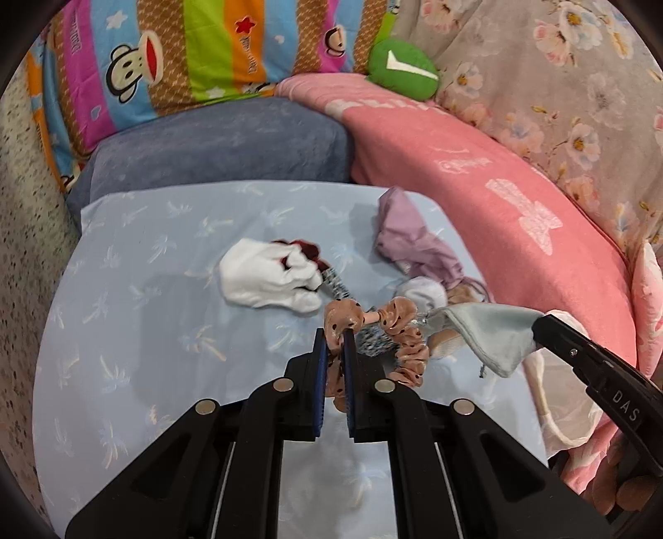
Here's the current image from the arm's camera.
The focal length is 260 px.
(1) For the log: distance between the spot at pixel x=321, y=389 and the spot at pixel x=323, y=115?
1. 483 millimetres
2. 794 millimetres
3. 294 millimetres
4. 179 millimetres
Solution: 2
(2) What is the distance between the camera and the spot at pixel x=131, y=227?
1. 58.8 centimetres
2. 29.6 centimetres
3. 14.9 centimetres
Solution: 2
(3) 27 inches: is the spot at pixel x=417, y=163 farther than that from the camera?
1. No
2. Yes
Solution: 1
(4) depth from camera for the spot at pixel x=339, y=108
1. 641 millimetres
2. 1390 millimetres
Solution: 1
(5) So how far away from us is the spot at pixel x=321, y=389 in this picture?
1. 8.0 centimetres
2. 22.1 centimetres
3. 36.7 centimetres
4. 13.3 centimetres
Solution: 1
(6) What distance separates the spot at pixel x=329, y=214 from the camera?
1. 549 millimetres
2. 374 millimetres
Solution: 2
